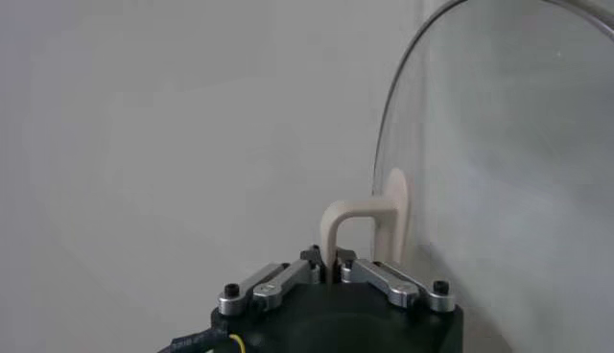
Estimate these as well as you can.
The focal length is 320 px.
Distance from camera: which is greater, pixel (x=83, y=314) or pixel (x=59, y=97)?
pixel (x=83, y=314)
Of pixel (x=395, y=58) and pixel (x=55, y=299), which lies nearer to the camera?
pixel (x=395, y=58)
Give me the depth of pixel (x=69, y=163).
about 537 mm
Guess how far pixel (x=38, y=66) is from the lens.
about 492 mm
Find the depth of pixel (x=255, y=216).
about 575 mm
